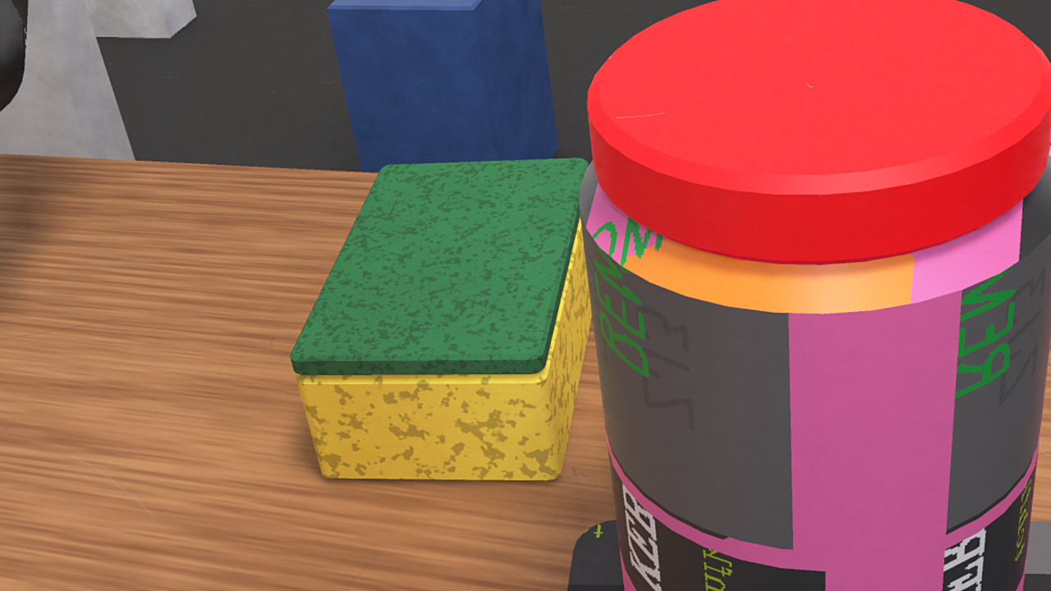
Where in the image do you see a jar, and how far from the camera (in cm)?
(822, 295), 19.6 cm

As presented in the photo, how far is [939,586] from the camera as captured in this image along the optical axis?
0.230m

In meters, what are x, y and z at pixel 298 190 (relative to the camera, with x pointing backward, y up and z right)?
(-0.488, 0.038, -0.082)

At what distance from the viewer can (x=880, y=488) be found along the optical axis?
0.703 ft

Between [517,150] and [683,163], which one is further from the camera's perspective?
[517,150]

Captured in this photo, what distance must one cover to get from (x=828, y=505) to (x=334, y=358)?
0.484ft

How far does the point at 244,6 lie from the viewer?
9.670 feet

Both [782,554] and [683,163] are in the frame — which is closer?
[683,163]

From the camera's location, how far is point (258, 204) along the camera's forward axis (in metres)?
0.483

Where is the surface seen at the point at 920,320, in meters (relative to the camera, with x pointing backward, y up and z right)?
(-0.197, -0.004, 0.057)

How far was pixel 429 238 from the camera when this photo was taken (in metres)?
0.369

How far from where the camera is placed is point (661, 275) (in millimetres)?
207

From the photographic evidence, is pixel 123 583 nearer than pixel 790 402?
No

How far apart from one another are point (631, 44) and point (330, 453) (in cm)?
15.5

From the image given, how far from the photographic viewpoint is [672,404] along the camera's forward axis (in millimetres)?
219

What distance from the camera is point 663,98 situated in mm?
215

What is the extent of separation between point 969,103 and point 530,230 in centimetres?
17.7
